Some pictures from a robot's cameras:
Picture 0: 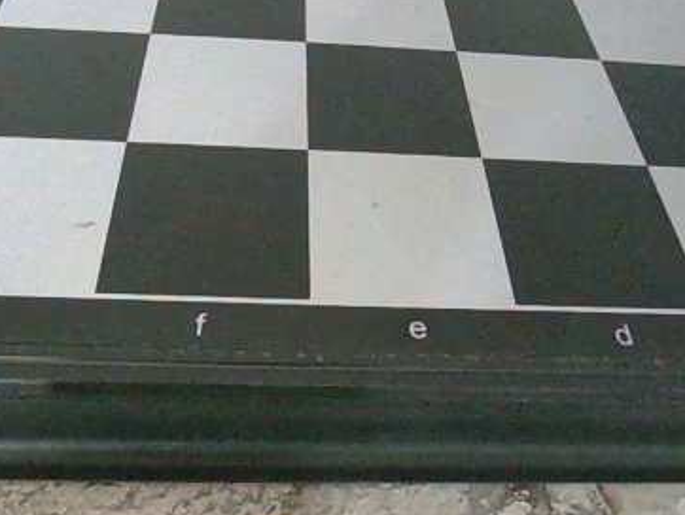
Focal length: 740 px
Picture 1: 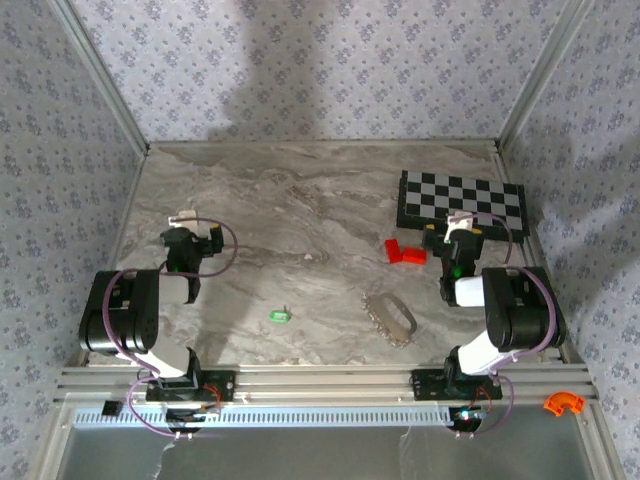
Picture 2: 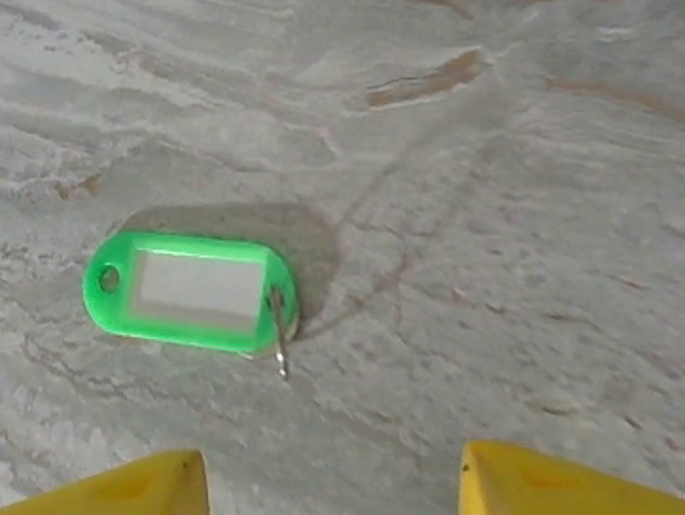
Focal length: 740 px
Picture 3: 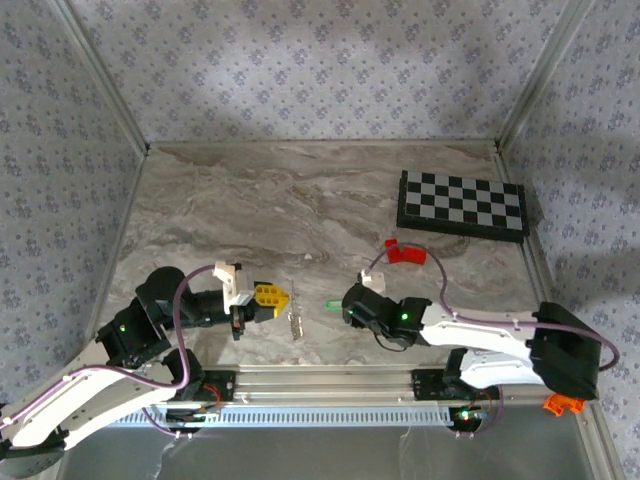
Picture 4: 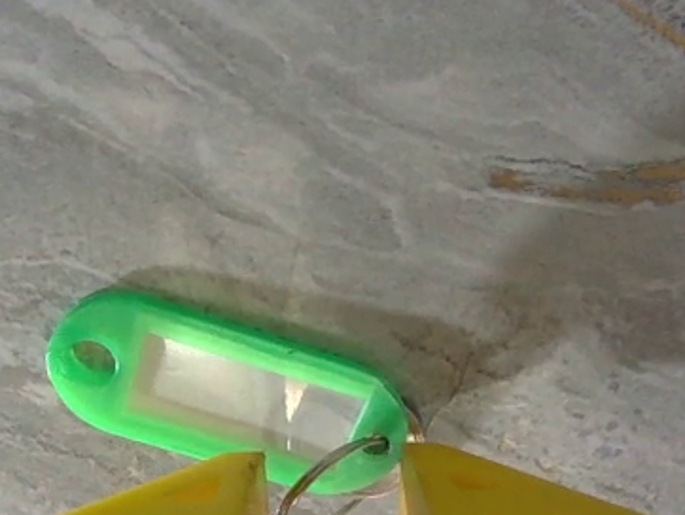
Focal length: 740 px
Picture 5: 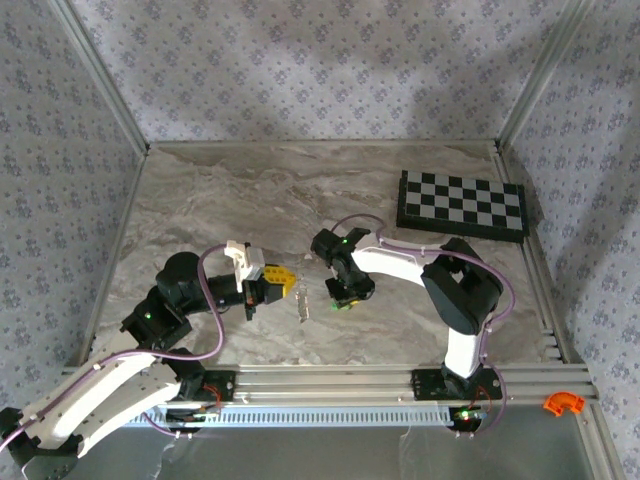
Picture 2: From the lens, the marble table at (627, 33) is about 13.5 cm away.
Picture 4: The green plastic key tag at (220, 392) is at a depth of 9.9 cm.
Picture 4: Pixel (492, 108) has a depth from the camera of 7.8 cm.
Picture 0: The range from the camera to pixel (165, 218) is 14.8 cm.
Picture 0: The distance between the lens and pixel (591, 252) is 15.5 cm.
